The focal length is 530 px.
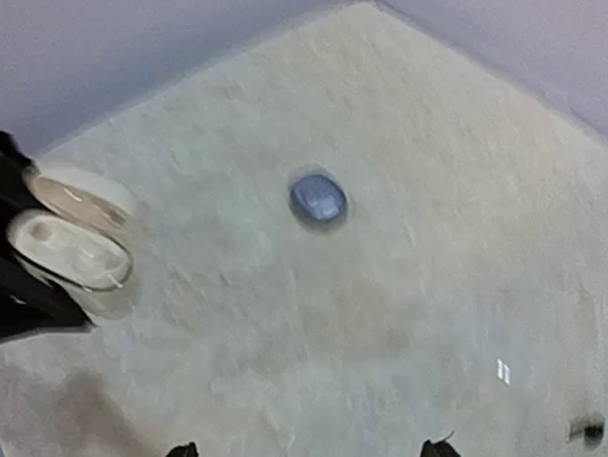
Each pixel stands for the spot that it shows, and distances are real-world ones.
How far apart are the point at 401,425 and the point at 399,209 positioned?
21.8cm

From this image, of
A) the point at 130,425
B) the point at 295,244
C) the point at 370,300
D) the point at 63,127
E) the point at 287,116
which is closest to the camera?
the point at 130,425

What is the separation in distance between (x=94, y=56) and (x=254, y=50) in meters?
0.224

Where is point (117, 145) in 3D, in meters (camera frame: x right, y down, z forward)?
(-0.227, -0.099, 0.617)

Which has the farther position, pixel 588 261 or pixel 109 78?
pixel 109 78

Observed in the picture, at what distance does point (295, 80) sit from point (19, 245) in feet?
1.748

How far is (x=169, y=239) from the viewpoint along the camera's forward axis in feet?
1.712

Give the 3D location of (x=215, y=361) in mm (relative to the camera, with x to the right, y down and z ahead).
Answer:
(-74, 113, 438)

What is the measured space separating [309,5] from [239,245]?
49.4cm

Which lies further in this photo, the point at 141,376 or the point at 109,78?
the point at 109,78

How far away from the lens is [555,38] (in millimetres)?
580

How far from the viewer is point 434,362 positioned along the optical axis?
0.423m

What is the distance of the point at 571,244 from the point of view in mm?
482

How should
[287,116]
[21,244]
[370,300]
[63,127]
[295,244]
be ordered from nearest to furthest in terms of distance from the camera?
1. [21,244]
2. [370,300]
3. [295,244]
4. [287,116]
5. [63,127]

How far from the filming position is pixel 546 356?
415 millimetres

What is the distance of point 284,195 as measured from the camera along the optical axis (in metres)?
0.548

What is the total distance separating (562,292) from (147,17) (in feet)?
1.970

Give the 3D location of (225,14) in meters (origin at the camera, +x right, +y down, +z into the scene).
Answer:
(-0.116, -0.312, 0.732)

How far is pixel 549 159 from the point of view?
0.554 meters

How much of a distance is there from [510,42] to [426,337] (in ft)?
1.426

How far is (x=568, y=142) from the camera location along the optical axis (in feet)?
1.861

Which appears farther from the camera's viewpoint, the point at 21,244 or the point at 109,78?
the point at 109,78

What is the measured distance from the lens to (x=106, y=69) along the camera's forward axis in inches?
26.23
